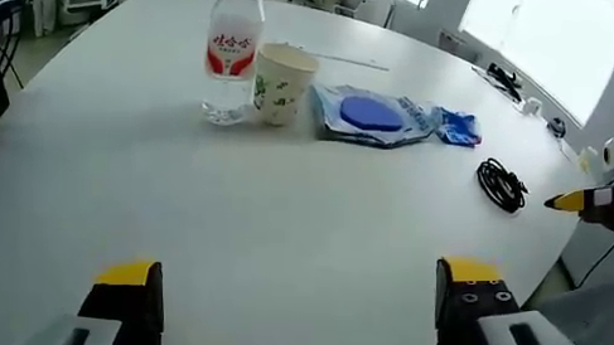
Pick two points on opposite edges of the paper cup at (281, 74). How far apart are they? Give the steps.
Real span: about 9.6 cm
Opposite edges: (261, 119), (294, 47)
Apparent span = sqrt((294 - 261)^2 + (119 - 47)^2) = 79 px
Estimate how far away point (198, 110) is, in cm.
30.1
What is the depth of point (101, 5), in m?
1.69
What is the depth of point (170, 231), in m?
0.18
